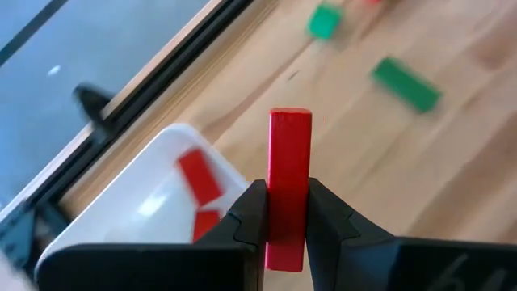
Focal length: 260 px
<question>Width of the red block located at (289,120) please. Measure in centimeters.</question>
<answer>around 1.4 centimeters</answer>
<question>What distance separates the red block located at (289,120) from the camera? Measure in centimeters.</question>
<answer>around 8.9 centimeters</answer>
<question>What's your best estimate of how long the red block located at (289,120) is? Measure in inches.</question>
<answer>around 2.3 inches</answer>
